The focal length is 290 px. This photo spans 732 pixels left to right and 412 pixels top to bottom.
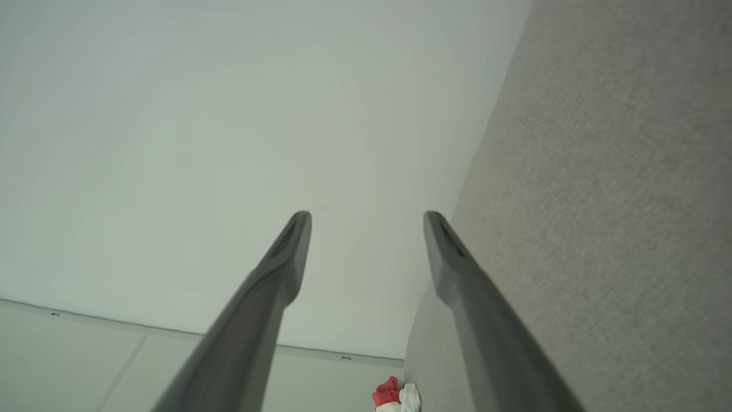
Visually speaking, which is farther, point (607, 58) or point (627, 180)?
point (607, 58)

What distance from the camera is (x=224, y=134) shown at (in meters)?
0.622

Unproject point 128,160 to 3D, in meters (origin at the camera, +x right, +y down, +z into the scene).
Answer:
(-0.597, -0.113, 0.686)

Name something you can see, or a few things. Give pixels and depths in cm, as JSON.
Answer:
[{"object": "garment", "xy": [395, 396], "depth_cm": 55.4}]

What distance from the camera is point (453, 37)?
18.56 inches

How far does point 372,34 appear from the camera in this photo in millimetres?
481

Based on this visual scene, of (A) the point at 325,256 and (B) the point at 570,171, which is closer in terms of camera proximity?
(B) the point at 570,171

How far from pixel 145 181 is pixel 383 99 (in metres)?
0.652

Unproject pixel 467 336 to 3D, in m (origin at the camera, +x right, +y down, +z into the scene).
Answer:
(0.026, 0.033, 0.071)

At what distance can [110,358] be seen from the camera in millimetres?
955

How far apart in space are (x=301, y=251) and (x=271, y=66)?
1.774 ft

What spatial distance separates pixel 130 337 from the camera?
3.389ft

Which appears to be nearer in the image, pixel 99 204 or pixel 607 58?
pixel 607 58

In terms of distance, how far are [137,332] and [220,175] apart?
85.7 centimetres

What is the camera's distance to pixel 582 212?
7.40 inches

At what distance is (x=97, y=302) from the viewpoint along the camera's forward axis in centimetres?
111.1

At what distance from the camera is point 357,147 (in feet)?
1.994

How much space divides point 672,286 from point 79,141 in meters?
1.033
